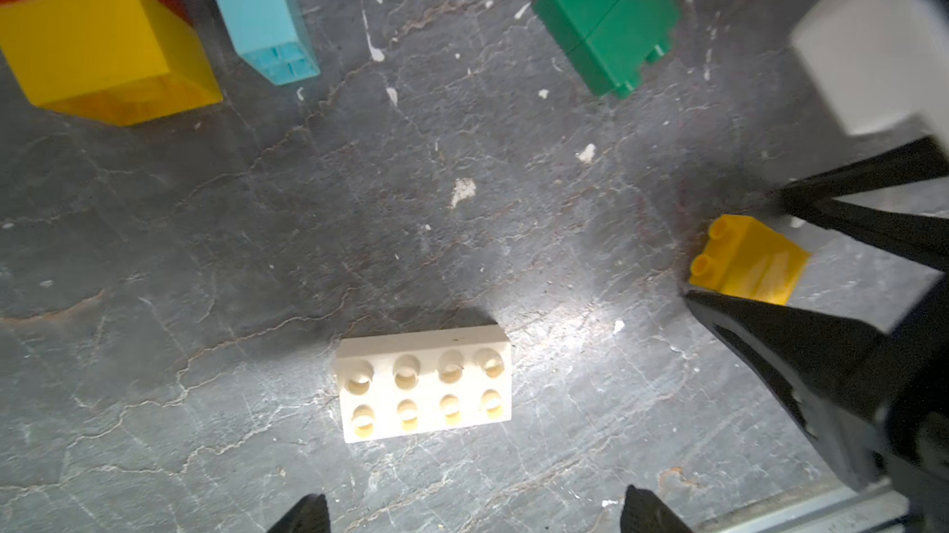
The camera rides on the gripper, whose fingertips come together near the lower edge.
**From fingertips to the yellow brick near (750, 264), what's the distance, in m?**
Around 0.147 m to the yellow brick near (750, 264).

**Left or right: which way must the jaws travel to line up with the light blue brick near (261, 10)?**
Going by the photo, left.

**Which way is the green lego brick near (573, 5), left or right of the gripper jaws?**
The green lego brick near (573, 5)? right.

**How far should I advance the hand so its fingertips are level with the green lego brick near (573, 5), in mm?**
About 88 mm along the axis.

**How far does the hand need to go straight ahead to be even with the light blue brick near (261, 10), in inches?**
2.1 in forward.

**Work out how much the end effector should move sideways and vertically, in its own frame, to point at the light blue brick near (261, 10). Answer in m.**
Shift 0.054 m left and 0.107 m up.

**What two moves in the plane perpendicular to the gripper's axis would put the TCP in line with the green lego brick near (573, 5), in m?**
Shift 0.032 m right and 0.114 m up.

